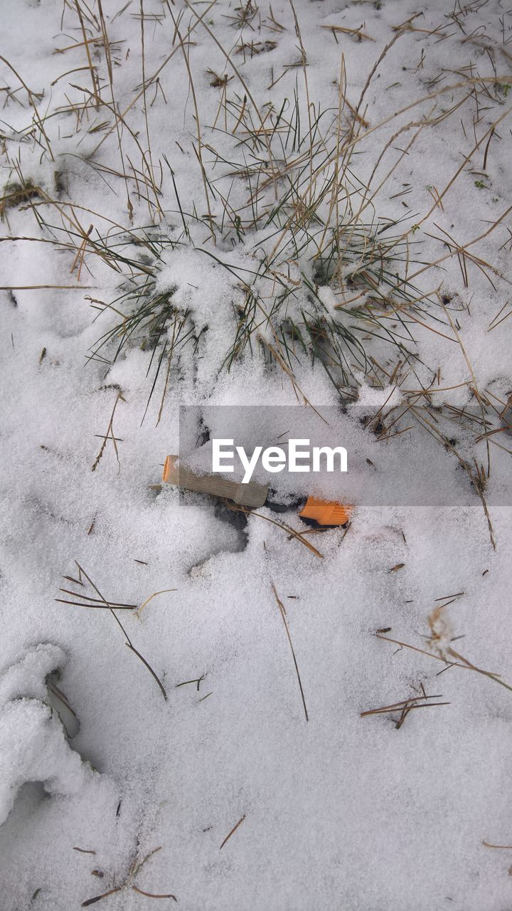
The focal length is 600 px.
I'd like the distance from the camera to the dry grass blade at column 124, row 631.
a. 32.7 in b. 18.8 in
b
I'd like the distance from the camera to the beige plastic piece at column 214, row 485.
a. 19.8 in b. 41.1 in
a
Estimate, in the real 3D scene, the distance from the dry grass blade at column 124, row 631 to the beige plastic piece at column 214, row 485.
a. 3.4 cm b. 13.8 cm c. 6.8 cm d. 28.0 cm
b
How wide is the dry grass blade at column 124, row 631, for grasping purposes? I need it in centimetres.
0.2 cm
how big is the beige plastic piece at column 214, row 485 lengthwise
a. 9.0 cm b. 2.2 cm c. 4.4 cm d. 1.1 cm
a
